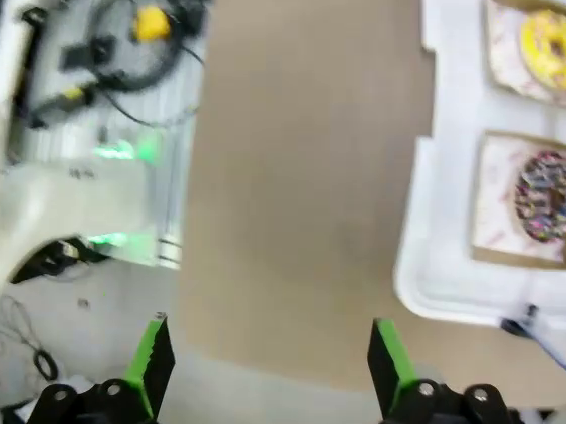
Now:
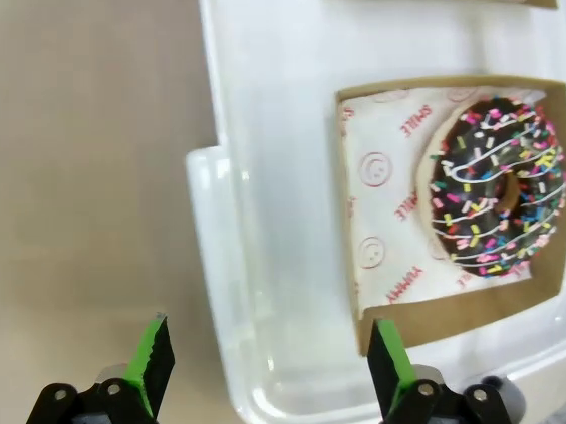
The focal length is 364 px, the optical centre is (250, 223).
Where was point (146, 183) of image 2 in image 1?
[386, 150]
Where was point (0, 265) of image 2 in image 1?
[276, 169]
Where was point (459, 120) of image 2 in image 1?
[533, 157]
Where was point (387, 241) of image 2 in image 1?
[492, 211]
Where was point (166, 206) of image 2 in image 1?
[393, 164]
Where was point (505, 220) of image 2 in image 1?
[549, 209]
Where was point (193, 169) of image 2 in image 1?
[420, 146]
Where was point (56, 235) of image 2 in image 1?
[326, 161]
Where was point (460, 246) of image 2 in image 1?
[525, 215]
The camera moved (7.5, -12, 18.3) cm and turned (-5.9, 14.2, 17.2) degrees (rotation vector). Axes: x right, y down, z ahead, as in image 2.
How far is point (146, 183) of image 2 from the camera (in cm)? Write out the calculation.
Match in image 1: (386, 150)
Lens distortion: too large to triangulate
Depth ≈ 18.9 cm
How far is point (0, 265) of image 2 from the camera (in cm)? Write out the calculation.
Match in image 1: (276, 169)
Lens distortion: too large to triangulate
Depth ≈ 20.3 cm
